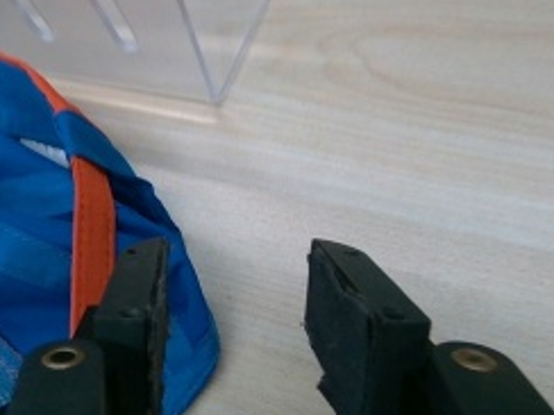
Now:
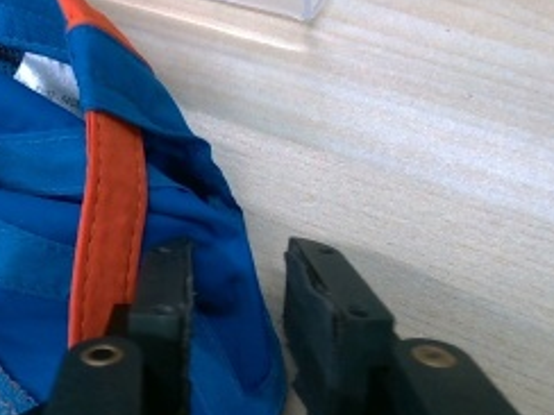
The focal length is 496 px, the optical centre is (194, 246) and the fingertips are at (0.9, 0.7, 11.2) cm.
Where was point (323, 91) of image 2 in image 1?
[229, 146]
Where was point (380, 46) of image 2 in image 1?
[262, 116]
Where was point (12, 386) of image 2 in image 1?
[16, 356]
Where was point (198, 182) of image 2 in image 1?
[146, 211]
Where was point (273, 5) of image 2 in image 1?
[191, 94]
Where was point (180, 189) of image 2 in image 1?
[136, 213]
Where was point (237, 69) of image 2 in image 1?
[169, 136]
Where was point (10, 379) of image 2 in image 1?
[14, 351]
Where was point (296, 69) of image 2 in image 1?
[210, 133]
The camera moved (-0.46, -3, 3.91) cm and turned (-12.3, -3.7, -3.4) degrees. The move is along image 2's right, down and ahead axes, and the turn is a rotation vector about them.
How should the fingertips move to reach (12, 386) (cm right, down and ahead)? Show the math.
Same point in image 1: (16, 356)
Lens distortion: small
Corrected for the turn = (16, 356) rotated by (12.3, 3.7, 3.4) degrees = (52, 237)
Disparity in y = 237 - 386 = -149 px
Pixels from centre = 237 - 246 = -9 px
Depth = (focal length * move down - pixels from centre * move ahead) / disparity = (496 * (-3) - (-9) * 3.91) / (-149) = (-1488 - (-35.19)) / (-149) = -1452.81 / (-149) = 9.8 cm
Right of the camera = (x - centre x) * depth / focal length = (12 - 194) * 9.8 / 496 = -3.6 cm
Down from the camera = (y - centre y) * depth / focal length = (386 - 246) * 9.8 / 496 = 2.8 cm
Offset = (right, down, depth) - fingertips = (-3.6, 2.8, 9.8) - (0.9, 0.7, 11.2) = (-4.5, 2.1, -1.4) cm
Is that point where the fingertips would close? maybe
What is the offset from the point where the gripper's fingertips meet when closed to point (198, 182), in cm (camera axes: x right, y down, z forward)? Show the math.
Same point in image 1: (146, 211)
Lens distortion: small
Corrected for the turn = (146, 211) rotated by (12.3, 3.7, 3.4) degrees = (182, 99)
Disparity in y = 99 - 182 = -83 px
Pixels from centre = 99 - 246 = -147 px
Depth = (focal length * move down - pixels from centre * move ahead) / disparity = (496 * (-3) - (-147) * 3.91) / (-83) = (-1488 - (-574.77)) / (-83) = -913.23 / (-83) = 11.0 cm
Right of the camera = (x - centre x) * depth / focal length = (198 - 194) * 11.0 / 496 = 0.1 cm
Down from the camera = (y - centre y) * depth / focal length = (182 - 246) * 11.0 / 496 = -1.4 cm
Offset = (right, down, depth) - fingertips = (0.1, -1.4, 11.0) - (0.9, 0.7, 11.2) = (-0.8, -2.1, -0.2) cm
Is that point where the fingertips would close? no
